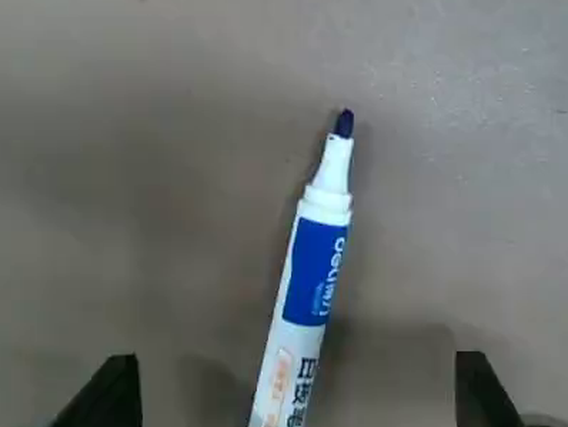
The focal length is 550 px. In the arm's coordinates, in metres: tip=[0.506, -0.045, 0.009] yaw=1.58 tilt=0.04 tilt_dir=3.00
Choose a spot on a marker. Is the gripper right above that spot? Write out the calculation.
Marker: at (300, 293)
Going straight down, the gripper lands at: (302, 358)
Gap right in the picture ~ 0.000 m
Gap up in the picture ~ 0.021 m
Picture right, in the arm's axes = (cos(yaw), sin(yaw)) = (cos(1.58), sin(1.58)) = (-0.009, 1.000)
Picture up, in the arm's axes = (-sin(yaw), cos(yaw)) = (-1.000, -0.009)
Move = gap right * picture right + gap up * picture up = 0.000 * (-0.009, 1.000) + 0.021 * (-1.000, -0.009) = (-0.021, 0.000) m
Goal = tip + move = (0.506, -0.045) + (-0.021, 0.000) = (0.485, -0.045) m
Length of the move = sqrt((-0.021)**2 + 0.000**2) = 0.021 m
Lined up (within 0.02 m)? 0.021 >= 0.02, so no
